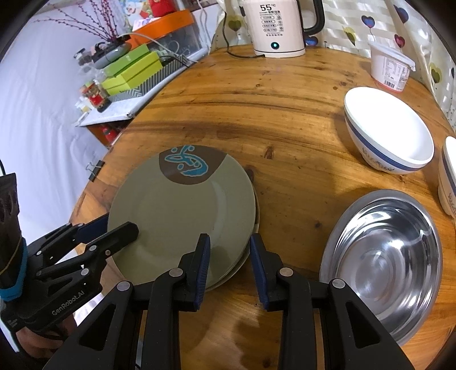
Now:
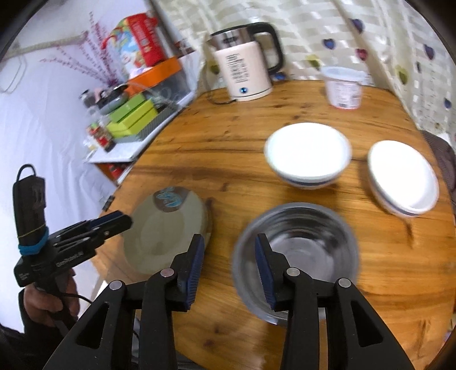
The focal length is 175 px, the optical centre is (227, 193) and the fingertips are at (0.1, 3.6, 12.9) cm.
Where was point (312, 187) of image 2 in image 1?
[398, 171]
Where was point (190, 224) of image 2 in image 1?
[229, 205]
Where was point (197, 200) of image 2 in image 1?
[239, 168]
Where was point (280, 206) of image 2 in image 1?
[370, 194]
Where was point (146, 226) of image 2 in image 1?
[147, 201]
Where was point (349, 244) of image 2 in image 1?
[434, 250]
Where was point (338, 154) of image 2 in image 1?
[417, 138]
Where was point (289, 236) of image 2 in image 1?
[369, 233]
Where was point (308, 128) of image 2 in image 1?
[383, 96]
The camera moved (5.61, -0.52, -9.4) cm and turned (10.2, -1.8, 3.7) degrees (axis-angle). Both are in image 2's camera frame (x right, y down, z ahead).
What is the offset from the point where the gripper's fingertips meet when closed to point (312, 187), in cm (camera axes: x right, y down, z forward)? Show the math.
Match in image 1: (398, 171)
Lens distortion: too large to triangulate
Depth by eye: about 18.9 cm
Right of the camera: about 10.0 cm
Down from the camera: about -0.6 cm
From the fingertips = (right, down, depth) - fingertips = (10.0, -0.6, 18.9) - (0.1, 3.6, 12.9) = (9.9, -4.2, 6.0) cm
Between the fingers? no
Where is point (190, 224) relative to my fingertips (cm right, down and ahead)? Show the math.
Match in image 1: (229, 205)
Lens distortion: small
Corrected for the turn = (229, 205) rotated by (-10.2, 1.8, -3.7) degrees = (236, 237)
Shift in x = 236 - 190 = 46 px
Pixels from centre = 236 - 227 = 9 px
Depth = (focal length * move right - pixels from centre * move ahead) / shift = (175 * 5.61 - 9 * (-9.4)) / 46 = (981.75 - (-84.6)) / 46 = 1066.35 / 46 = 23.2 cm
Right of the camera: about -5.0 cm
Down from the camera: about 4.3 cm
From the fingertips = (right, down, depth) - fingertips = (-5.0, 4.3, 23.2) - (0.1, 3.6, 12.9) = (-5.1, 0.7, 10.3) cm
Between the fingers? no
